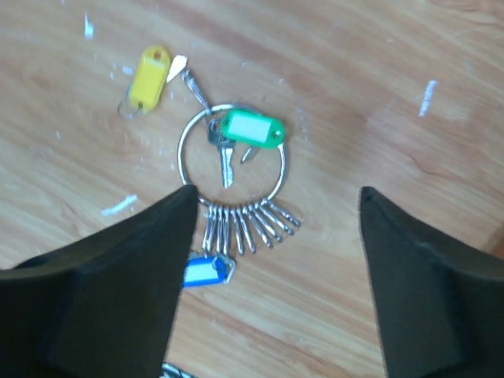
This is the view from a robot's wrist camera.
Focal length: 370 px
Query: If the yellow tag at (155, 61) is struck on the side facing away from the green tag at (242, 126), which way does it get knocked from the camera's view, left or right?
Result: right
Query: From the camera's angle, does the yellow tag at (155, 61) head right if it's pushed away from the green tag at (242, 126)?
Result: no
